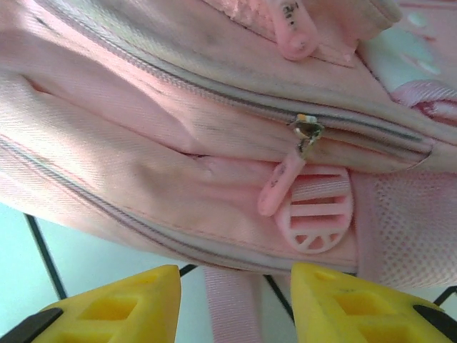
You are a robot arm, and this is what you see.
**Question:** Could you work out how far sideways the hand has to go to line up with the round buckle seen at x=314, y=218, in cm? Digits only. Use signs: + is left.
**Answer:** -3

**Question:** Measured only along the gripper's pointing direction, how far away from the fingertips is the pink strap seen at x=232, y=308, in cm? Digits only.
**Answer:** 4

**Question:** What is the projected distance from the fingertips to the round buckle seen at x=314, y=218 along the approach direction, in cm? Digits only.
**Answer:** 3

